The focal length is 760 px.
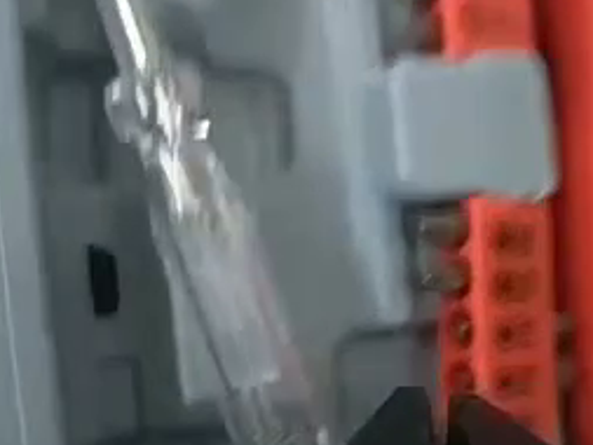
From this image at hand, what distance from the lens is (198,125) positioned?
4.31 inches

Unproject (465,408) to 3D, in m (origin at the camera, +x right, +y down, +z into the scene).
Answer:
(0.022, 0.024, 0.095)

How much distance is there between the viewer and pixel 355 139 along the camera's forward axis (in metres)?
0.119

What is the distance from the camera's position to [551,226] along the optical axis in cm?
12.6

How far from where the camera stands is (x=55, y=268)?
10.3cm

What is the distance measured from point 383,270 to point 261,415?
0.029 meters

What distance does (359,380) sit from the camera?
0.114 m

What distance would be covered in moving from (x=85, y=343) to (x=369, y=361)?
0.041 meters

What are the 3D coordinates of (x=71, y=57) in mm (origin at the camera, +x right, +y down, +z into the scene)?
(-30, -22, 106)

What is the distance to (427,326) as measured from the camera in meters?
0.117

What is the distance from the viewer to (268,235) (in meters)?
0.113

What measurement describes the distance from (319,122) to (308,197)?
1.2 cm

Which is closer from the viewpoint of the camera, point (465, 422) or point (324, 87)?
point (465, 422)

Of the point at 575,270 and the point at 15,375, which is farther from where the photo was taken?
the point at 575,270

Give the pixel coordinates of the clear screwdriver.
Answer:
[181, 214]

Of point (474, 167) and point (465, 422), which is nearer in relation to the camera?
point (465, 422)

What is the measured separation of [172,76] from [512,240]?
5.6 centimetres

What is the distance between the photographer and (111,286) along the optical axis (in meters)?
0.105
